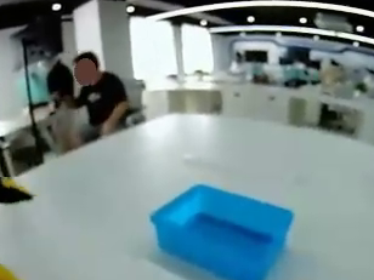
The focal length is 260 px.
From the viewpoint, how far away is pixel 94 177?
2.051ft

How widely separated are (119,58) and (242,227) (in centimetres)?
380.0

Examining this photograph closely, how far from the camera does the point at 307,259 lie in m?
0.306

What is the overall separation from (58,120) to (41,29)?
36.28 inches

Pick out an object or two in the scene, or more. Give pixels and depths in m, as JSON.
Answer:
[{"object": "container", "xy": [224, 232], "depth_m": 0.376}]

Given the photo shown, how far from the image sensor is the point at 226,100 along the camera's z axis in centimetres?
283.4

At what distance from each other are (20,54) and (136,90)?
1.509 metres

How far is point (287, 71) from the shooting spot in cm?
481.0

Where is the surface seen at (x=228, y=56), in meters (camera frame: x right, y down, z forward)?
(0.919, -1.926, 5.555)

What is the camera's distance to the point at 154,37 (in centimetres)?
502.9

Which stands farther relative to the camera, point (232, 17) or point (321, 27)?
point (232, 17)

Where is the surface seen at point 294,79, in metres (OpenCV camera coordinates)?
(2.099, -1.325, 4.780)

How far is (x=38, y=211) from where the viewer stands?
0.478 m

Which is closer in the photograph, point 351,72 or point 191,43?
point 351,72

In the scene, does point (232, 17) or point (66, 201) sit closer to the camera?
point (66, 201)

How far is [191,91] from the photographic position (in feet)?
11.749

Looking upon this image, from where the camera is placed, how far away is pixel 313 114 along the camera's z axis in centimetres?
399.9

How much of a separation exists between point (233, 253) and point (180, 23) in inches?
228.28
